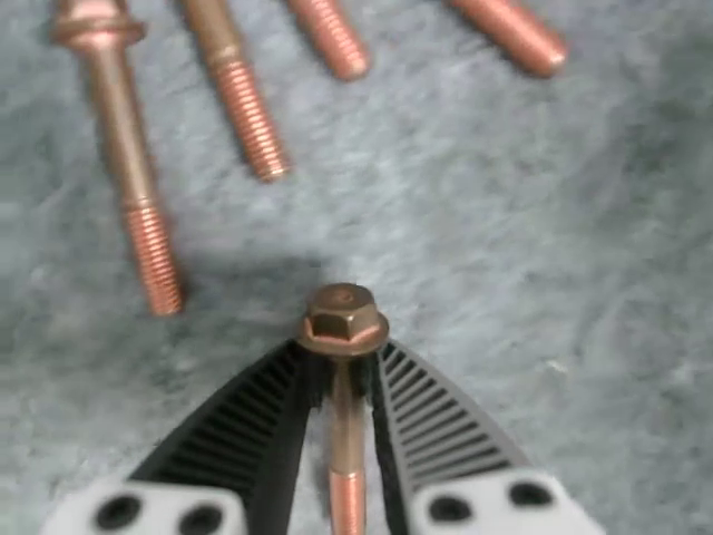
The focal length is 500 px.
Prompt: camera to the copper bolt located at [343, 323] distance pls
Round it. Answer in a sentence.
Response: In this image, the depth of the copper bolt located at [343, 323] is roughly 11 cm.

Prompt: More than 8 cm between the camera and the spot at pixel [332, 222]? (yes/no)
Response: yes

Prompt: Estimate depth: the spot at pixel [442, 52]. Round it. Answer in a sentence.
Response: The distance from the camera to the spot at pixel [442, 52] comes out to 12 cm.

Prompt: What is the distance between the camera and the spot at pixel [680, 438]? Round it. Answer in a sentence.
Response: The distance between the lens and the spot at pixel [680, 438] is 13 cm.

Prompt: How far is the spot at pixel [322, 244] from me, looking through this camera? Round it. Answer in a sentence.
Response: The spot at pixel [322, 244] sits 13 cm from the camera.

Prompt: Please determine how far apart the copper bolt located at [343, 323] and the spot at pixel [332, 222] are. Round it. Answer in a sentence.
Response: Measured in 3D, the distance from the copper bolt located at [343, 323] to the spot at pixel [332, 222] is 3 cm.

